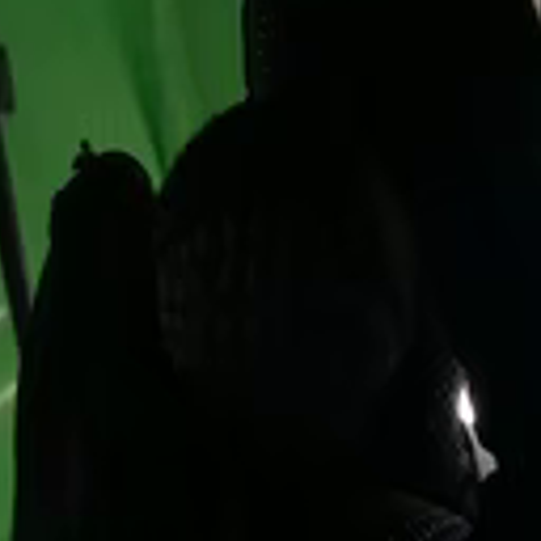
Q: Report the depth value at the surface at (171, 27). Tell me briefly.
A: 1.32 meters from the camera.
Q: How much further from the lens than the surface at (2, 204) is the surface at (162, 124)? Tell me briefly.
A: My estimate is 0.97 meters.
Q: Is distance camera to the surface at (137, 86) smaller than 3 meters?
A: yes
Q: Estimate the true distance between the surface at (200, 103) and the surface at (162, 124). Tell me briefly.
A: approx 0.13 meters
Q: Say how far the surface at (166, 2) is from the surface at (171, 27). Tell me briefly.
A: I'd say 0.04 meters.
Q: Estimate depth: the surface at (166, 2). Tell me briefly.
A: It's roughly 1.30 meters from the lens.
